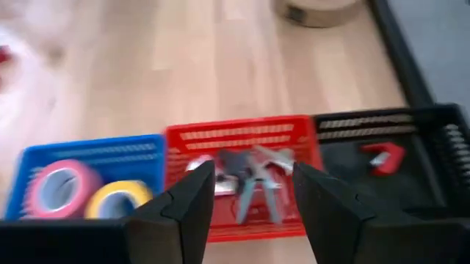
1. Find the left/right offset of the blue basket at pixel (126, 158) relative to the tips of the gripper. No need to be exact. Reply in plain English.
Maybe 13 centimeters to the left.
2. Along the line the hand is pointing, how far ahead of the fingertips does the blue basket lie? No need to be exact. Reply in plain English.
Approx. 15 centimeters.
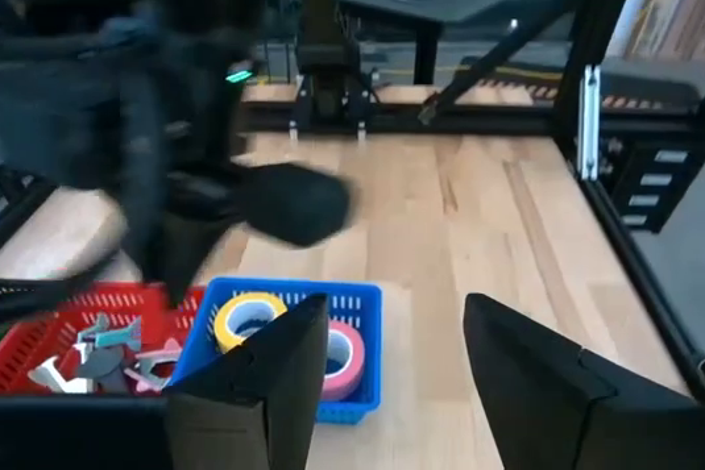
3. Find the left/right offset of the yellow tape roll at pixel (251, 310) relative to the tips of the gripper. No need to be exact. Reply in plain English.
Maybe 10 centimeters to the left.
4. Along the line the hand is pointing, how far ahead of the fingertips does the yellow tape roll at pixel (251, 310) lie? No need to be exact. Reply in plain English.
Approx. 23 centimeters.
